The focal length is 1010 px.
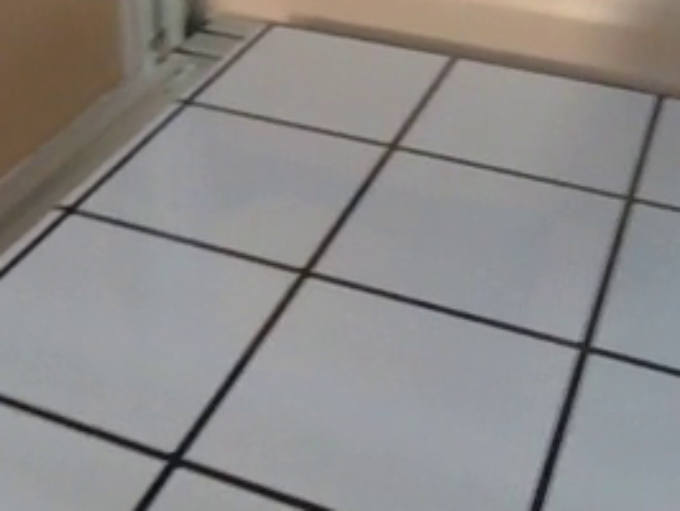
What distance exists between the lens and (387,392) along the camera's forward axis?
0.32 m

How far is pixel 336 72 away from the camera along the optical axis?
49.6 centimetres

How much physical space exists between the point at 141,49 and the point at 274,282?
0.24 m

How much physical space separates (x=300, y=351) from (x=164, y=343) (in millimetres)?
45

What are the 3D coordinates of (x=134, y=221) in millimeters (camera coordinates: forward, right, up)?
(386, -80, 13)

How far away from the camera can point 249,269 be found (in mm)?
365

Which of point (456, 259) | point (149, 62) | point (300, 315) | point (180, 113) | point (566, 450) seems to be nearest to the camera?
point (566, 450)

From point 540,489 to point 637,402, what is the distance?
51 mm

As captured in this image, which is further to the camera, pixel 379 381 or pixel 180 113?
pixel 180 113

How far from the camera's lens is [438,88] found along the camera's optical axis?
0.49 meters

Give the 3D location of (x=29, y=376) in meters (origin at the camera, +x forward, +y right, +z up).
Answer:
(0.312, -0.099, -0.038)

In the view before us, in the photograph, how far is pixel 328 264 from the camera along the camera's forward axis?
370 millimetres

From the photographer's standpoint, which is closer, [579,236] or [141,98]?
[579,236]

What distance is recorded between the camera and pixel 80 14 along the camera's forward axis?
50.9 cm

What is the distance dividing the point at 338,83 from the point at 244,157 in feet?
0.27

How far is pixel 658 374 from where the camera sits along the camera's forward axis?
0.33 metres

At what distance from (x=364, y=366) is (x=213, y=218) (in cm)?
10.0

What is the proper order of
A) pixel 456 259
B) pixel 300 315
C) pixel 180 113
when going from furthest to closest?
pixel 180 113 > pixel 456 259 > pixel 300 315

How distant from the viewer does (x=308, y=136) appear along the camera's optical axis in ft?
1.46

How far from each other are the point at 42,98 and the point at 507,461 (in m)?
0.30

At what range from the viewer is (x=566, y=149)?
0.45 m

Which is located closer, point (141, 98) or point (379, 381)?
point (379, 381)

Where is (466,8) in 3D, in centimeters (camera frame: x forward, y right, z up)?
(53.5, 6.4, 12.6)
